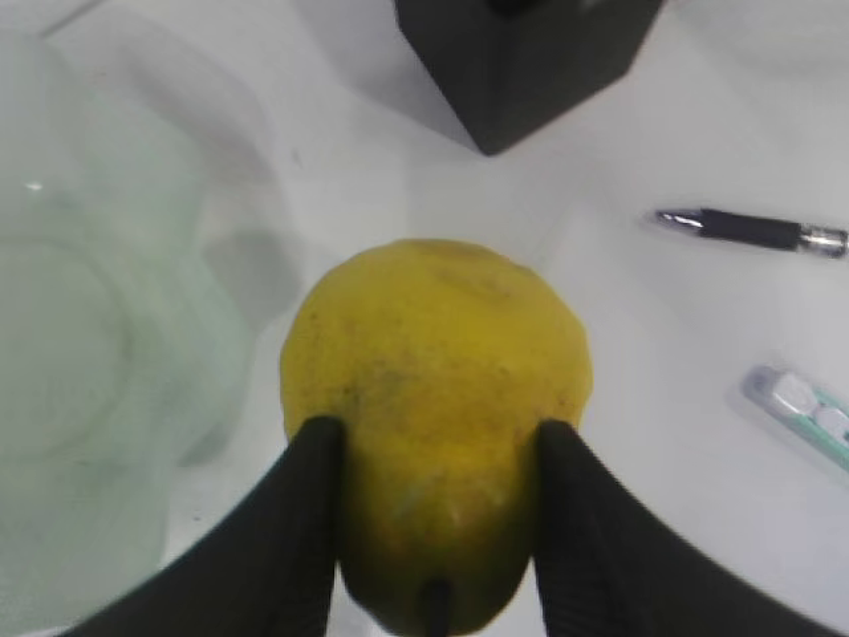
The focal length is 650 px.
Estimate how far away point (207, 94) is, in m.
0.278
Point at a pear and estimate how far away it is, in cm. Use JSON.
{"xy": [437, 405], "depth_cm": 10.5}
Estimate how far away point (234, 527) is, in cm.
8.3
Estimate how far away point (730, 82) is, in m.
0.271
